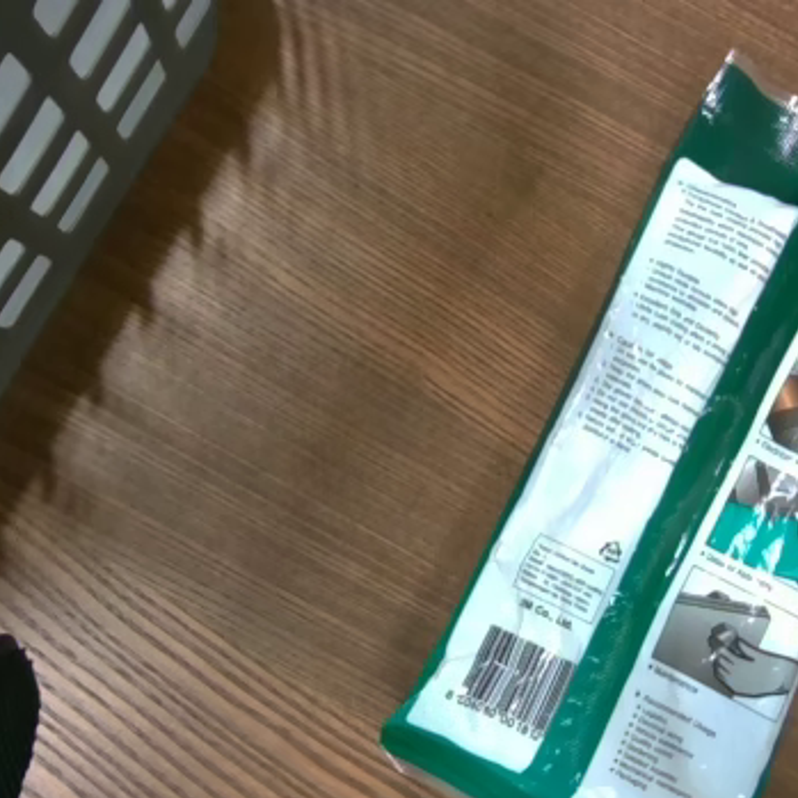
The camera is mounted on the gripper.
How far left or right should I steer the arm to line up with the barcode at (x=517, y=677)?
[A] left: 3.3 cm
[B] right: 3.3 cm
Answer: B
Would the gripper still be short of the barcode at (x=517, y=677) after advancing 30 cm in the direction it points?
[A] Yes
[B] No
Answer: B
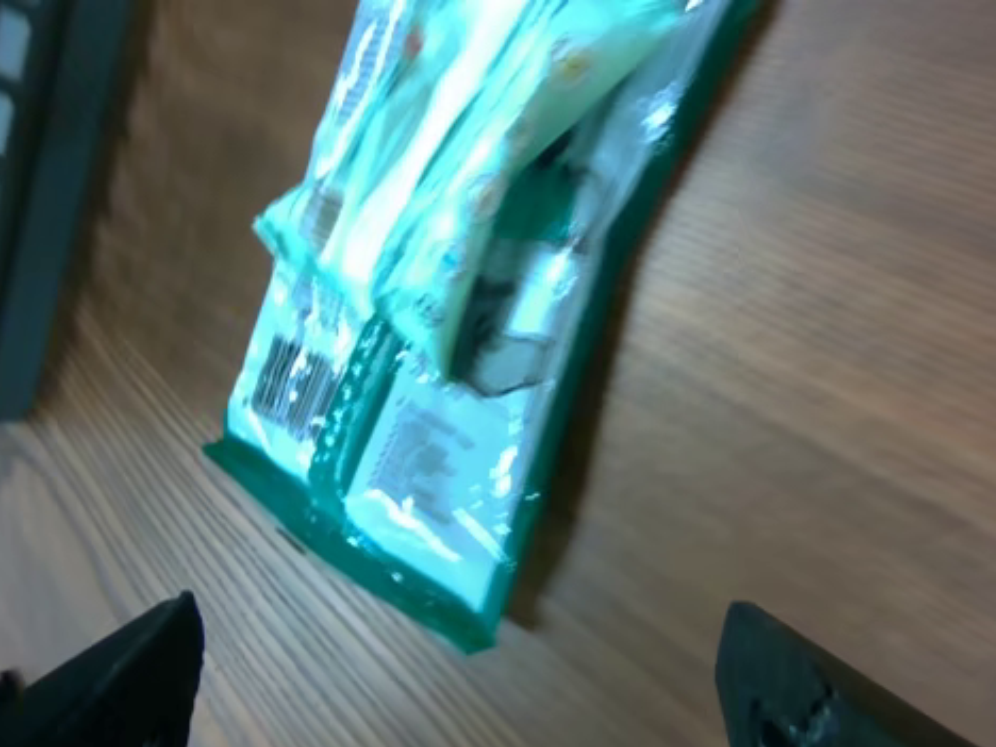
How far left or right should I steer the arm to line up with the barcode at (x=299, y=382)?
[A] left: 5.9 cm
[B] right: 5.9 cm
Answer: A
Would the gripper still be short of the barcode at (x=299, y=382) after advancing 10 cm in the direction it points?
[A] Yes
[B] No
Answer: A
